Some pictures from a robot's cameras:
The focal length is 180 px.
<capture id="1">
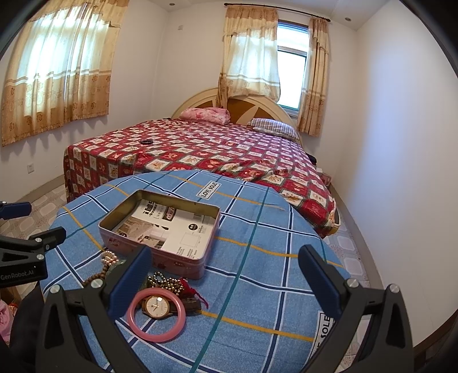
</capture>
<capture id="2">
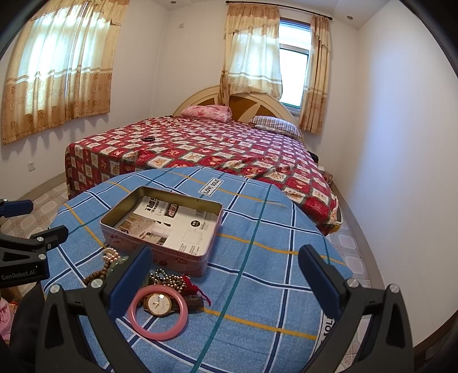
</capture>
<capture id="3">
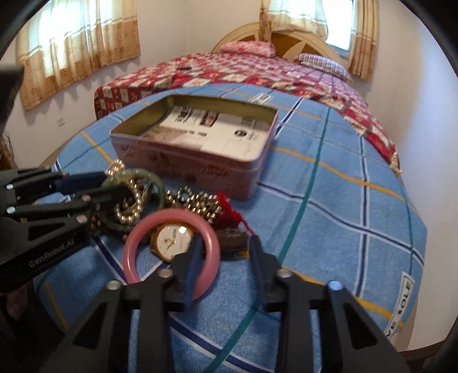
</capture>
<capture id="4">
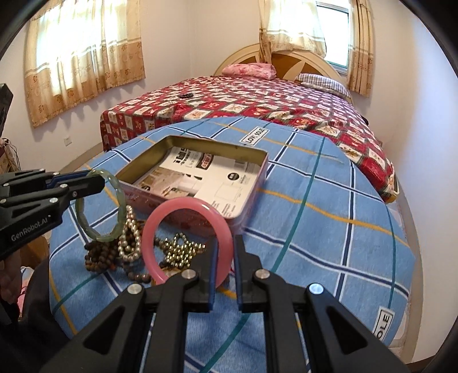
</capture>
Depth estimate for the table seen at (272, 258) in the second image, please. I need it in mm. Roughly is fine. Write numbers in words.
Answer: two hundred ninety-three millimetres
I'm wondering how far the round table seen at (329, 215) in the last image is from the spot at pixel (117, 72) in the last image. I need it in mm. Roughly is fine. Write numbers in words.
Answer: two thousand two hundred forty-six millimetres
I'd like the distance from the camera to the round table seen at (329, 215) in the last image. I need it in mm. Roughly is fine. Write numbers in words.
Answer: two hundred sixteen millimetres
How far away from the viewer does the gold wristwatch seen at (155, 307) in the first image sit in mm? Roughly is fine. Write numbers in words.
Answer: one hundred eighty-seven millimetres
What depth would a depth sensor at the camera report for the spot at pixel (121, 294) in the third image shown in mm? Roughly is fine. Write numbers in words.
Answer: sixty-one millimetres
